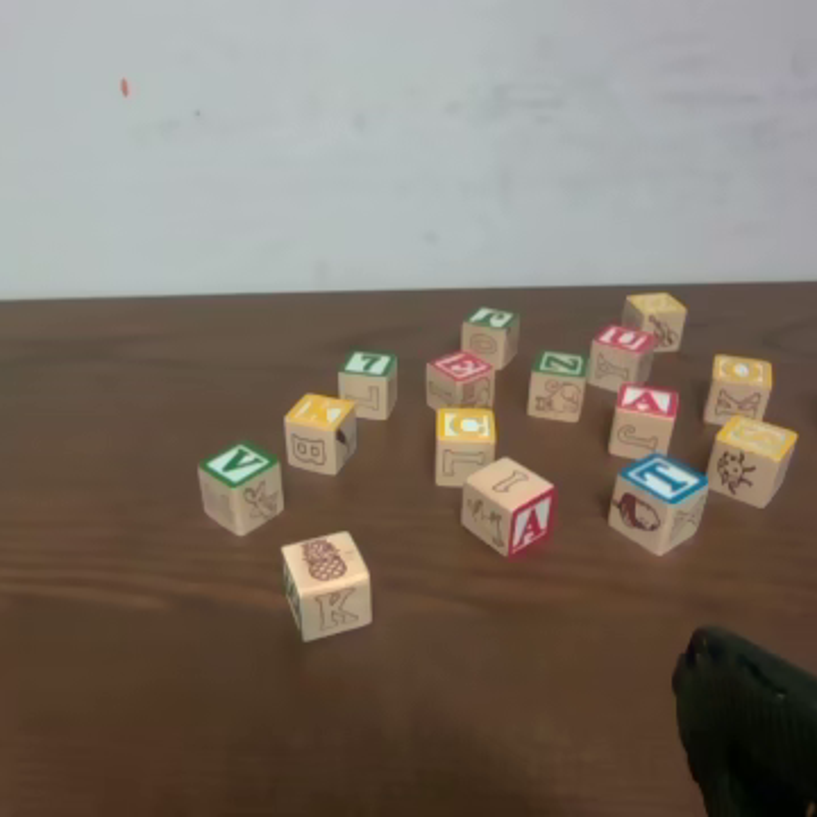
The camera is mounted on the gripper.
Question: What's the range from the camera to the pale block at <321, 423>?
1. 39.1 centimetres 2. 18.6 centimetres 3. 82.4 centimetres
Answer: 1

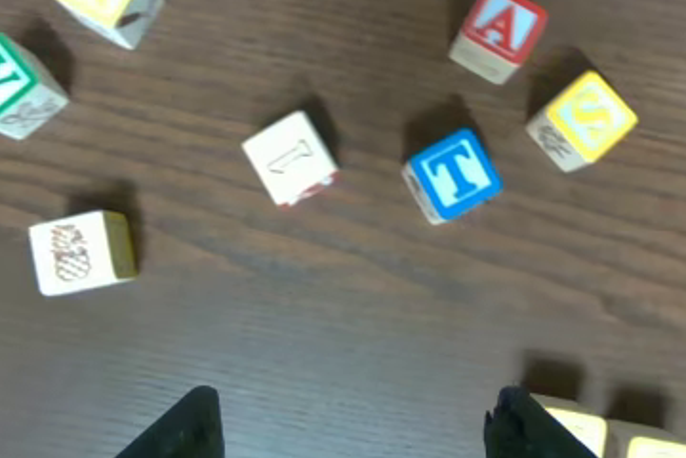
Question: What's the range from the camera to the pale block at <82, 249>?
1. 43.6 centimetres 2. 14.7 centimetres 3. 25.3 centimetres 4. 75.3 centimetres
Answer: 3

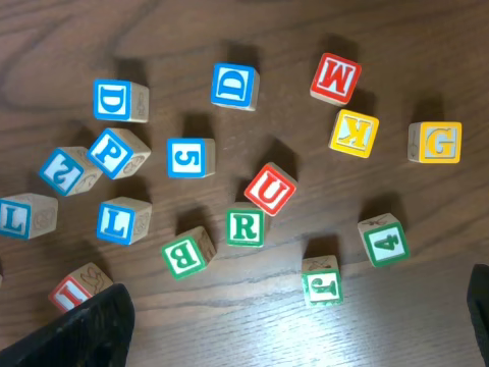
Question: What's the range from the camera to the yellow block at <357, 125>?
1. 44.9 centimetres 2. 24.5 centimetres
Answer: 2

